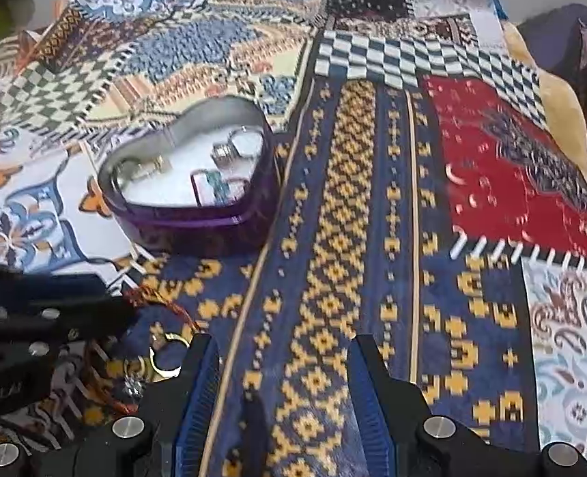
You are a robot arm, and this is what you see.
The point at (274, 162) lies at roughly 21.7 cm from the camera.
From the viewpoint of this photo, the point at (482, 24) is 52.0 cm away.
The point at (293, 377) lies at roughly 15.6 cm from the camera.
